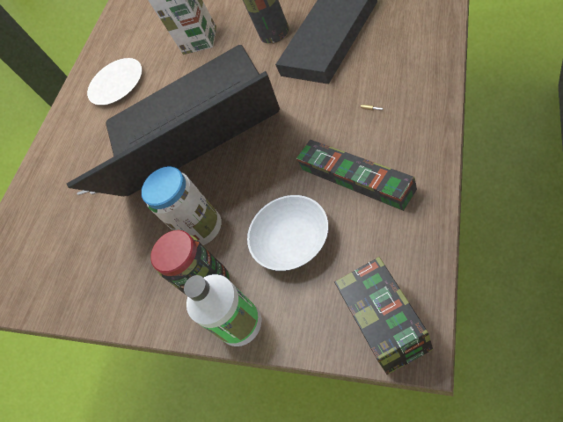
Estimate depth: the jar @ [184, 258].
683 mm.
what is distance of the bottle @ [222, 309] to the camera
643 mm.
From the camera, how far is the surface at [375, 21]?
985 mm.
